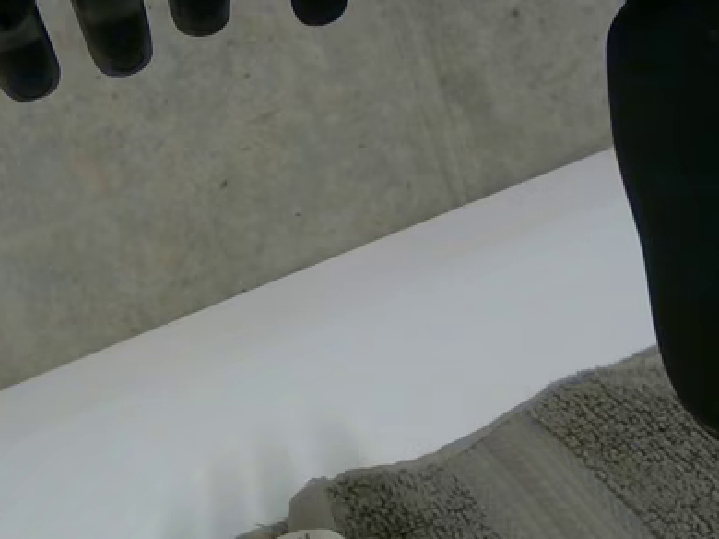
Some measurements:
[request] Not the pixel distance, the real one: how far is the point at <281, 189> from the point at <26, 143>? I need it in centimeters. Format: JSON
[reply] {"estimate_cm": 22.0}
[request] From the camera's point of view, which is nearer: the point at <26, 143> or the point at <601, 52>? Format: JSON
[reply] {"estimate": "point at <26, 143>"}
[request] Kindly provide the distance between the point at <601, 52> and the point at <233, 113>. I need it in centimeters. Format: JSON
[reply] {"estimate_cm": 35.9}
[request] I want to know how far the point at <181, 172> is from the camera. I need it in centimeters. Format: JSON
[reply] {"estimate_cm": 64.4}
